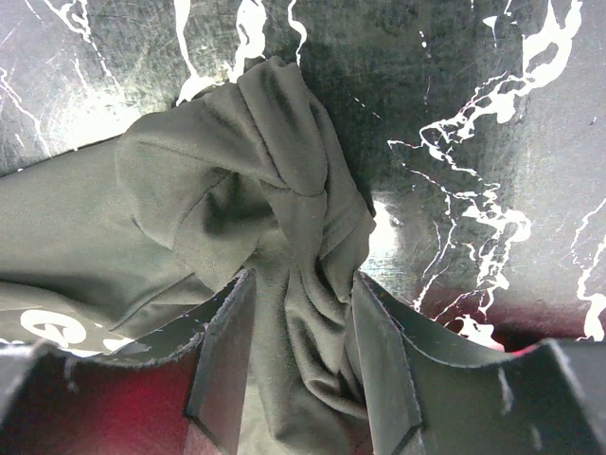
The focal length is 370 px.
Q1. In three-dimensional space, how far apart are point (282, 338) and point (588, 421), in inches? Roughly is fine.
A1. Somewhere around 6 in.

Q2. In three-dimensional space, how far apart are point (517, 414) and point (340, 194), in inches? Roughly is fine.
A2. Somewhere around 5 in.

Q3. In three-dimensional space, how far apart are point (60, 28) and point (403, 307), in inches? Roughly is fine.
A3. Somewhere around 7 in.

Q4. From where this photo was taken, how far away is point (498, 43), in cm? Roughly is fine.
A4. 13 cm.

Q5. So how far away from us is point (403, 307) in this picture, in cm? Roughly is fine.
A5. Close to 10 cm.

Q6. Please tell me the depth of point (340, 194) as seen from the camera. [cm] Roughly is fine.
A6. About 16 cm from the camera.

